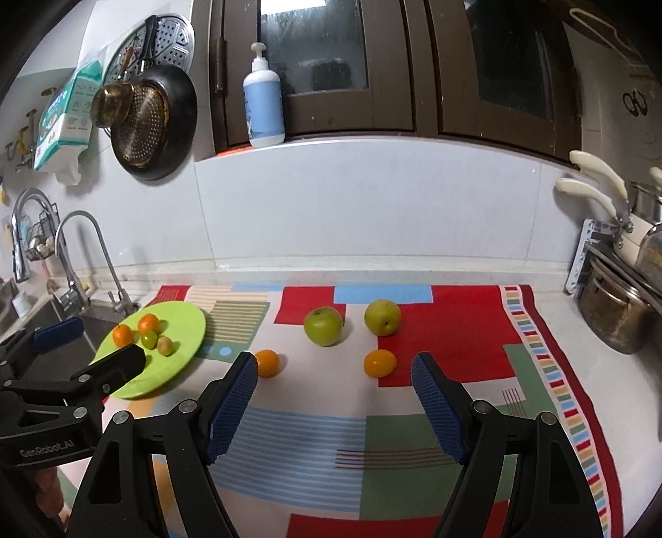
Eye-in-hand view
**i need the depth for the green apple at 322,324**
roughly 306 millimeters

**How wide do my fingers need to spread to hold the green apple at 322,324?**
roughly 48 millimeters

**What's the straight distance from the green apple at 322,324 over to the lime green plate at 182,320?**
roughly 246 millimeters

